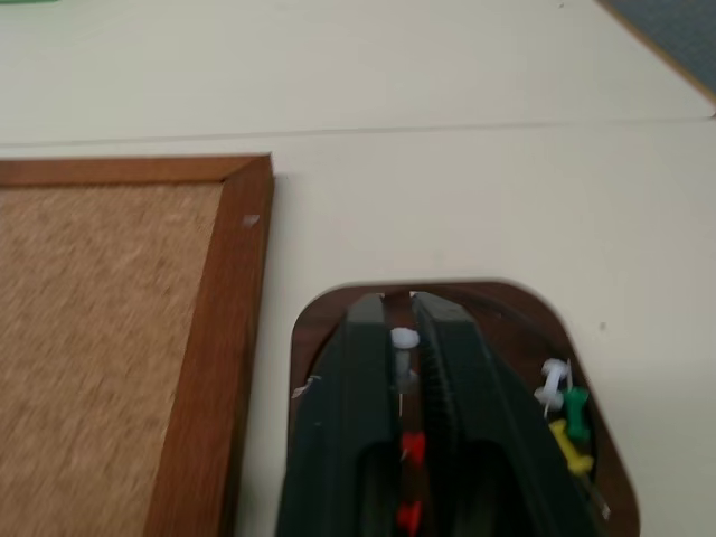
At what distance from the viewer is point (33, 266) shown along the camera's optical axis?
0.16m

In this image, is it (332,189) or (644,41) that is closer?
(332,189)

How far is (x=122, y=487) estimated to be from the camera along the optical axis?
11.1cm

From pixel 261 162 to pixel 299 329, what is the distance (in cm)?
8.4

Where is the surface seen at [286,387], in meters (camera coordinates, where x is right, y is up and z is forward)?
(-0.020, -0.038, 0.140)

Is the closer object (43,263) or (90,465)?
(90,465)

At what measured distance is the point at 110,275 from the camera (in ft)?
0.51

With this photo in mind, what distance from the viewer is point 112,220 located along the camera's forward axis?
0.567 feet

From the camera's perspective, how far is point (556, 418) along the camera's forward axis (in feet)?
0.43

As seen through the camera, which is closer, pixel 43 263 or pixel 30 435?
pixel 30 435

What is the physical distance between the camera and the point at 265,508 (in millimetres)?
118

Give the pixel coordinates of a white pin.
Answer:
(403, 339)

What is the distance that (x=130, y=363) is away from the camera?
134 mm

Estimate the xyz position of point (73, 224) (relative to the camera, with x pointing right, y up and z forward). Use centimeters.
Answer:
(-10.9, 1.7, 17.2)

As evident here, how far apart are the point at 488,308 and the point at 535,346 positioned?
0.065ft

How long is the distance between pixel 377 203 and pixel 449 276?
5.0 centimetres

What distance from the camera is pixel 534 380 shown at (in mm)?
137

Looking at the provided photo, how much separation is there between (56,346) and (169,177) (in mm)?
83
